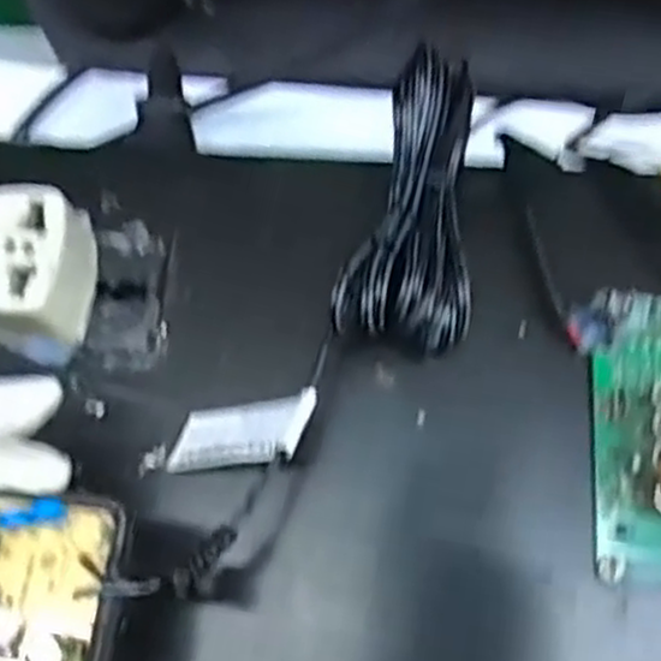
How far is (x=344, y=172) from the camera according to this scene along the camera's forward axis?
0.975 feet

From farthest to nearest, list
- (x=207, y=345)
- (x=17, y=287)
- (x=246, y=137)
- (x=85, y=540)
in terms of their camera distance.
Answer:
(x=246, y=137) → (x=207, y=345) → (x=17, y=287) → (x=85, y=540)

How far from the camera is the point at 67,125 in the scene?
1.202 ft

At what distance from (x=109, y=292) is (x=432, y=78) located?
0.385ft

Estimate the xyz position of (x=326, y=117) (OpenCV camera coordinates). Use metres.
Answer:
(-0.002, -0.081, 0.351)

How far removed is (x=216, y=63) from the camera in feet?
1.19

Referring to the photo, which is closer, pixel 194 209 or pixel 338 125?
pixel 194 209

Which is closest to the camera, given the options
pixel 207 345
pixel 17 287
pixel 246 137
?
pixel 17 287

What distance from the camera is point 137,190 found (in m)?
0.30

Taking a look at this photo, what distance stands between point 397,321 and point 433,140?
0.06 meters

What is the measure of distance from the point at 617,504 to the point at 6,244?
18.3cm

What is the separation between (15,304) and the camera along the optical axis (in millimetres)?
255

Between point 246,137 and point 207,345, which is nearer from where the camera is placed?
point 207,345

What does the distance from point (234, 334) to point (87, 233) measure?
0.185 ft

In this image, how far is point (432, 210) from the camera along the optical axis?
0.891 ft

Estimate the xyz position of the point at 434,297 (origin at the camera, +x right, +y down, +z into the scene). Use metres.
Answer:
(0.030, -0.009, 0.265)

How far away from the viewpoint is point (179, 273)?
290 millimetres

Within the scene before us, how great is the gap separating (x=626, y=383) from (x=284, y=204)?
11.7 centimetres

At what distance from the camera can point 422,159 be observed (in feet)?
0.90

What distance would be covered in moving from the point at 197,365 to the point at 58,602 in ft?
0.29

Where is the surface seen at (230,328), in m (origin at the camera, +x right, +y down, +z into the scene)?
(-0.030, -0.001, 0.285)

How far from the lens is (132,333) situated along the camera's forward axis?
28.1 cm
